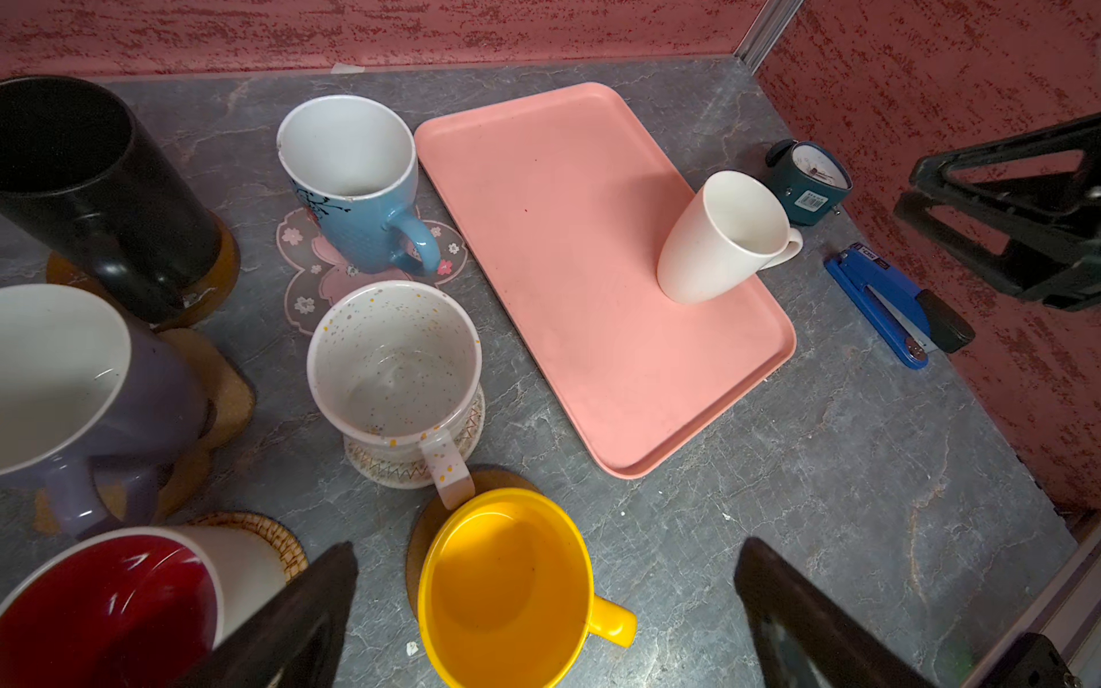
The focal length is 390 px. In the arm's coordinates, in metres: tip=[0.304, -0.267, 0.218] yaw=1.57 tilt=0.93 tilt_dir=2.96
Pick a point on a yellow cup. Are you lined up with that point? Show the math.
Yellow cup: at (500, 589)
Spot straight below the gripper: (477, 547)
Gap right in the picture ≈ 0.017 m
Gap up in the picture ≈ -0.023 m
Picture right, in the arm's axes = (cos(yaw), sin(yaw)) = (cos(1.57), sin(1.57)) = (0.001, 1.000)
Picture up, in the arm's axes = (-sin(yaw), cos(yaw)) = (-1.000, 0.001)
Move = gap right × picture right + gap up × picture up = 0.017 × (0.001, 1.000) + (-0.023) × (-1.000, 0.001) = (0.023, 0.017) m
Goal = tip + move = (0.304, -0.267) + (0.023, 0.017) = (0.327, -0.250) m
Distance to move = √(0.023² + 0.017²) = 0.029 m
Lined up (within 0.02 m)? 0.029 ≥ 0.02, so no
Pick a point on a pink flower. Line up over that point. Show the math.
Pink flower: at (310, 280)
Spot straight below the gripper: (477, 547)
Gap right in the picture ≈ -0.146 m
Gap up in the picture ≈ 0.186 m
Picture right, in the arm's axes = (cos(yaw), sin(yaw)) = (cos(1.57), sin(1.57)) = (0.001, 1.000)
Picture up, in the arm's axes = (-sin(yaw), cos(yaw)) = (-1.000, 0.001)
Move = gap right × picture right + gap up × picture up = -0.146 × (0.001, 1.000) + 0.186 × (-1.000, 0.001) = (-0.186, -0.146) m
Goal = tip + move = (0.304, -0.267) + (-0.186, -0.146) = (0.118, -0.413) m
Distance to move = √((-0.186)² + (-0.146)²) = 0.236 m
Lined up to begin with (within 0.02 m)? 0.236 ≥ 0.02, so no
